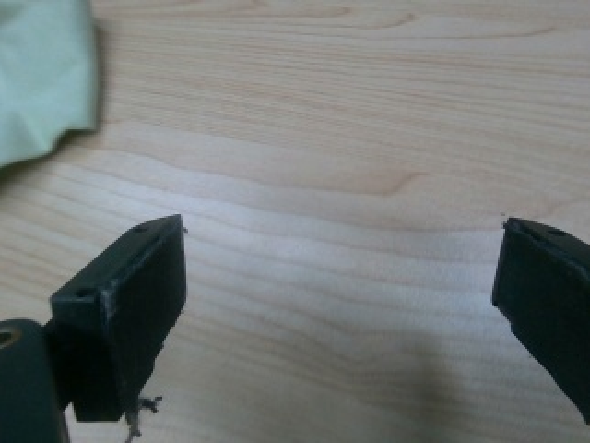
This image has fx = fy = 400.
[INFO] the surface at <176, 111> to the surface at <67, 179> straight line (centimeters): 5.6
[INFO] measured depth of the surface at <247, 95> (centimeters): 18.7
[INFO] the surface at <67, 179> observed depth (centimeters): 17.2
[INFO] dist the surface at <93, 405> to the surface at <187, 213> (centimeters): 9.6
